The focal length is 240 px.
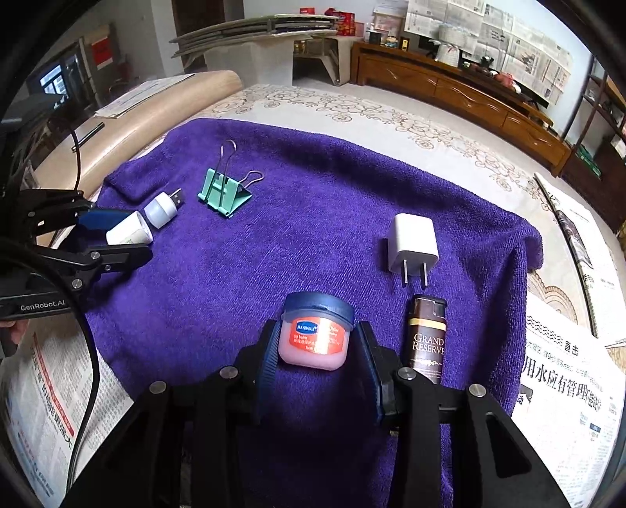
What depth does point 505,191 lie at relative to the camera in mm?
209

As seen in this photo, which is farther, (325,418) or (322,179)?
(322,179)

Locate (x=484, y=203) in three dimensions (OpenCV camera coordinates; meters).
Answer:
(0.120, -0.046, 0.139)

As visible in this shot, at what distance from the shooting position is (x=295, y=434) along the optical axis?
9.9 cm

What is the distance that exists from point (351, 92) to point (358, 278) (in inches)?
70.71

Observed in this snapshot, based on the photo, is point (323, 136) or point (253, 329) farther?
point (323, 136)

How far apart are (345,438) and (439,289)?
10.4 cm

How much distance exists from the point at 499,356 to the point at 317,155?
7.42 inches

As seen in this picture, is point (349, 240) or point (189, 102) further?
point (189, 102)

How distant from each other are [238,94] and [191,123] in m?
0.213

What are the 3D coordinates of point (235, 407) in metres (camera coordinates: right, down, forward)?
(-0.025, 0.043, 0.061)

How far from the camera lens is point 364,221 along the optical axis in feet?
0.549

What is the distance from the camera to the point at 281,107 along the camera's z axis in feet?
0.959

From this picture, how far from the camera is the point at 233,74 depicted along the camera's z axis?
1.076ft

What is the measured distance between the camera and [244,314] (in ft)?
0.432

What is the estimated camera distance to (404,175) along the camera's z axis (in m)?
0.157

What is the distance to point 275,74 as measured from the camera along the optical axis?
1.086 m
